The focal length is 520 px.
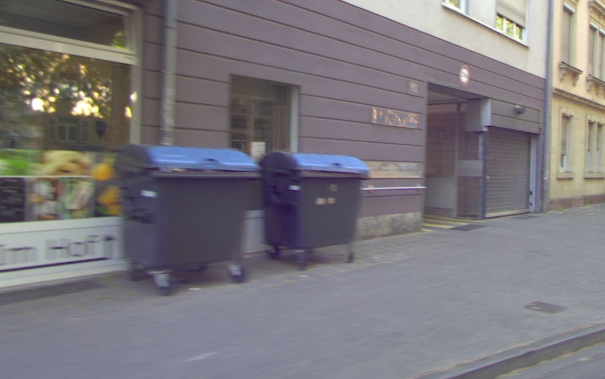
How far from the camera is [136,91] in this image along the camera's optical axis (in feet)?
20.8

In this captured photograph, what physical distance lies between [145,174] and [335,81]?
401 centimetres

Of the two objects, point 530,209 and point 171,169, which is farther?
point 530,209

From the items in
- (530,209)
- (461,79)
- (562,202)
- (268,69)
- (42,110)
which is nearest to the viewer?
(42,110)

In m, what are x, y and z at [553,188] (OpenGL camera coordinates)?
(7.67, 0.00, -15.07)

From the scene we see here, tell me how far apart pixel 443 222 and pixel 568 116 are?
26.4ft

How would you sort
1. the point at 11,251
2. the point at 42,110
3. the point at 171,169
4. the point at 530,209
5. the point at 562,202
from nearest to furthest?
the point at 171,169 < the point at 11,251 < the point at 42,110 < the point at 530,209 < the point at 562,202

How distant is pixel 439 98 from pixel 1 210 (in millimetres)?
10592

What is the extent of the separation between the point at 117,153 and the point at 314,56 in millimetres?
3457

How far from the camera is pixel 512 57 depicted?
12.7 metres

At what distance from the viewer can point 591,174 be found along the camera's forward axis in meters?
17.3

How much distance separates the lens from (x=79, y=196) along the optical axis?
5.99 m

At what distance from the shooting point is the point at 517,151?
581 inches

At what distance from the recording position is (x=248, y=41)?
7.17 meters

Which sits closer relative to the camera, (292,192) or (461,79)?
(292,192)

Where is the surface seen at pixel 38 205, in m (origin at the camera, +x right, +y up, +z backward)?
(-2.64, -0.14, -5.69)

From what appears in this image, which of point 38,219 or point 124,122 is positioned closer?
point 38,219

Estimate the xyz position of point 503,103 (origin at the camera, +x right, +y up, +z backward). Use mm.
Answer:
(5023, 2042, -12368)

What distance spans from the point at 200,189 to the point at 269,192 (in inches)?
62.9

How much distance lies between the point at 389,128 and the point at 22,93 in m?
5.59

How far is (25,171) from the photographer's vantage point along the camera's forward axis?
5615mm

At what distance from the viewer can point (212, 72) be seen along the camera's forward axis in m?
6.79

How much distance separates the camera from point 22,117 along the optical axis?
6753 millimetres
